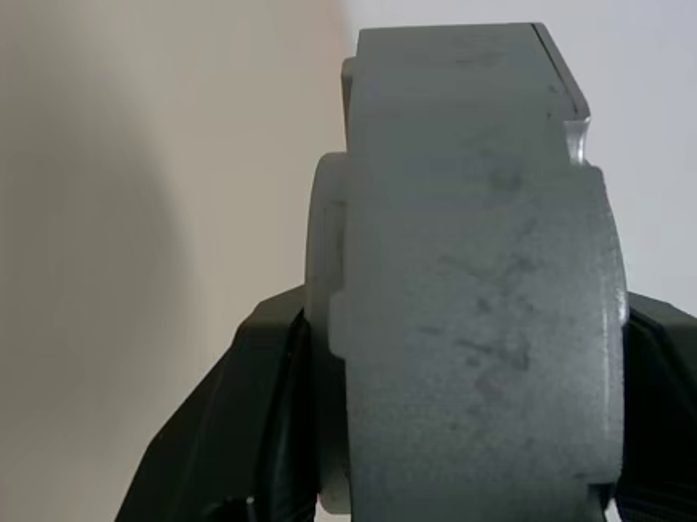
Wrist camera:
camera range to the surface at (403,266) - 0.067 meters
camera depth of the surface at (353,168) - 0.073 meters
the surface at (205,411) depth estimate - 0.068 meters
d(the surface at (591,422), the surface at (403,266)) - 0.025 meters
